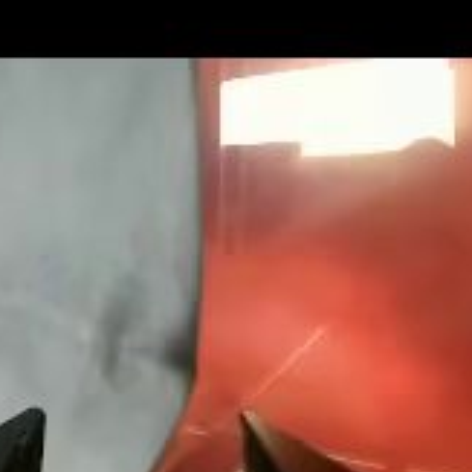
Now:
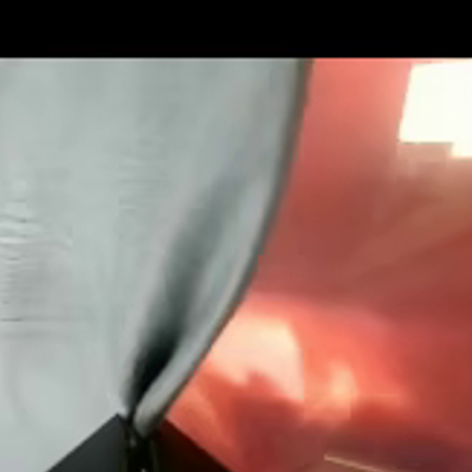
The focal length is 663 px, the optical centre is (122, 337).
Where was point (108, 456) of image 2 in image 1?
on the gripper
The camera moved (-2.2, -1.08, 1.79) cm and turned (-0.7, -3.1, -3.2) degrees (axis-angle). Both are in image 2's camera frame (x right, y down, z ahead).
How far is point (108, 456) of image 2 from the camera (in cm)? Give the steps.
Match in image 1: it moves with the camera, so can't triangulate
Depth ≈ 13.2 cm
